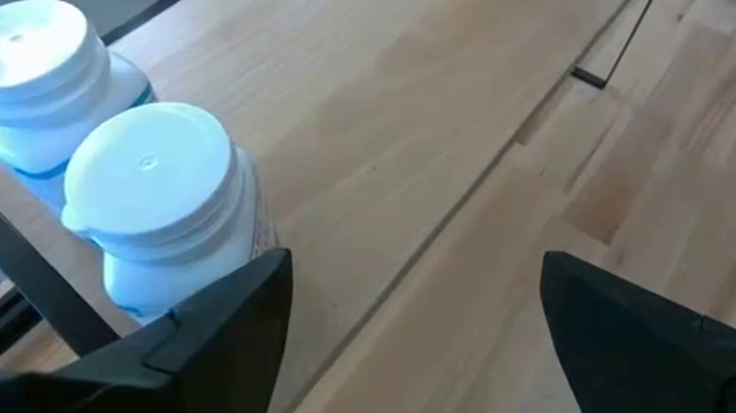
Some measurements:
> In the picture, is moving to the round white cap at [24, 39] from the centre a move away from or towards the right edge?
away from
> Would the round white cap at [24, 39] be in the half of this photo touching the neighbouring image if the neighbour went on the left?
yes
